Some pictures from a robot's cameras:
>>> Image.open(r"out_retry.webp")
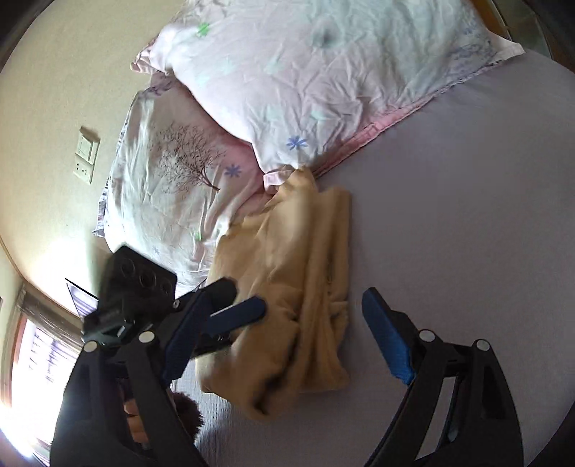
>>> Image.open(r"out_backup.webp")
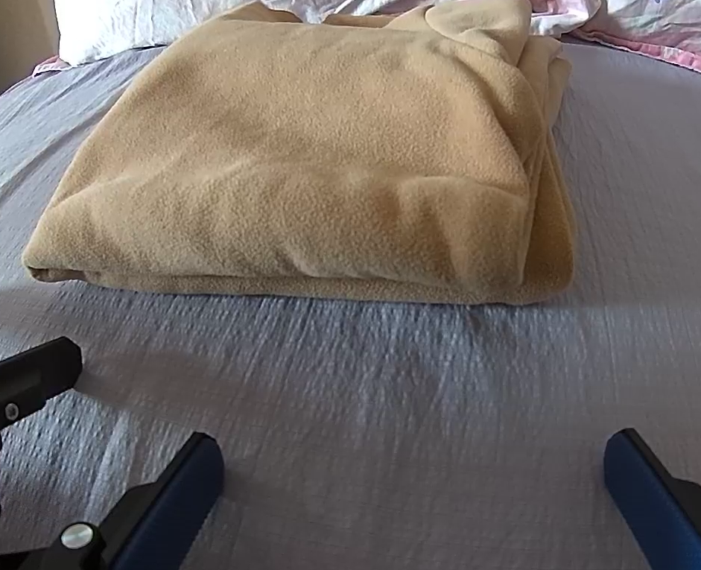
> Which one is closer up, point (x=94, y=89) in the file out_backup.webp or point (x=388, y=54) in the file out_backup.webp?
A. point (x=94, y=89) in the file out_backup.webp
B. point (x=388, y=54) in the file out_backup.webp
B
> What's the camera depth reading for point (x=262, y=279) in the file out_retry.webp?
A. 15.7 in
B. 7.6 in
B
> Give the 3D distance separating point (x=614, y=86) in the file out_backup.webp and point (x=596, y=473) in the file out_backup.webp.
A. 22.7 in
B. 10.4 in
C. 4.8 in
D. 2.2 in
B
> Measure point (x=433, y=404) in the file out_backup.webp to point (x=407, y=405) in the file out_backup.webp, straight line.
0.3 in
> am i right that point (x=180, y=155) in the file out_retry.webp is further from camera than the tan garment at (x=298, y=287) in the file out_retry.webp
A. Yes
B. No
A
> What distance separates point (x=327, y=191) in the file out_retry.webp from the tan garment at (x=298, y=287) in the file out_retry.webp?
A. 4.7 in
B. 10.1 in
A
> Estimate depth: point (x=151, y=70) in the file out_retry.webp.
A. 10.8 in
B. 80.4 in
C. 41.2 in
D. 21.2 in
A
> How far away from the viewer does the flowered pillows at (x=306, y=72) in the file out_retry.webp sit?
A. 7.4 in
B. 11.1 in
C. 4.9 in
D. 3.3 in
A
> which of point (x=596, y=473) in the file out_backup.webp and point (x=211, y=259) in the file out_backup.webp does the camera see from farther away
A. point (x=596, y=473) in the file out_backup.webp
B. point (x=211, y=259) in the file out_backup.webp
B
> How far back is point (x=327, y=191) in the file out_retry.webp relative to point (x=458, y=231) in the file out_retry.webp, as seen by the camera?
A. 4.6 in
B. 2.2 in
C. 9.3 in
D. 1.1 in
A
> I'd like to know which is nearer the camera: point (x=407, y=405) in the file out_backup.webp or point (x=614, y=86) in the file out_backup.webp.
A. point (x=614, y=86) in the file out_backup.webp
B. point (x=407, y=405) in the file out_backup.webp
B
